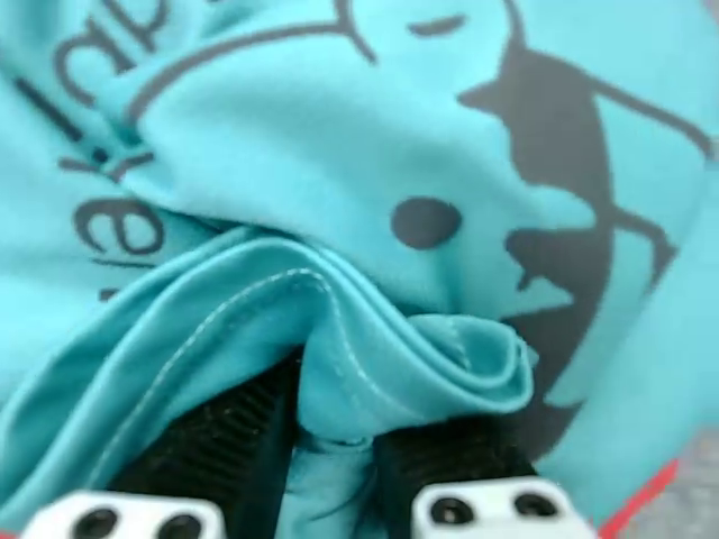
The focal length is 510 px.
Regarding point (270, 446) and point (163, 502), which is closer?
point (163, 502)

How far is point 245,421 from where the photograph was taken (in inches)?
3.77

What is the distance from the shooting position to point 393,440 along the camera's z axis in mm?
94

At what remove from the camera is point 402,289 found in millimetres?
99

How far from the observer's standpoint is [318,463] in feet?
0.364

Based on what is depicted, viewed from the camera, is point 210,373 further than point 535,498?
Yes

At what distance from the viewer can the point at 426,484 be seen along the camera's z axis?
81 millimetres

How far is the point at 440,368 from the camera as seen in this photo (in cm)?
9.4

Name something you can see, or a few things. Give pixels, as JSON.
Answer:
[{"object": "teal shirt", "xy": [337, 170]}]

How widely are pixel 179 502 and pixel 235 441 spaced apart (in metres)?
0.018

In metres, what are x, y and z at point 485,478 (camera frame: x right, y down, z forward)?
(0.022, 0.034, 0.082)

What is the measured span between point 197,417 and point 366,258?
4.4 cm

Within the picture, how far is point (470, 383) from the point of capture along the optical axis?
0.309 feet

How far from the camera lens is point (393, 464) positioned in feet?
0.288

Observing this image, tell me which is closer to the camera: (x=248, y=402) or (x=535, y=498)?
(x=535, y=498)

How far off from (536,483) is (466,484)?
0.010 metres

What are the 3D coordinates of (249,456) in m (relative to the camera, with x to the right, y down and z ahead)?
(-0.016, 0.033, 0.088)

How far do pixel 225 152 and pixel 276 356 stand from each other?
0.044m
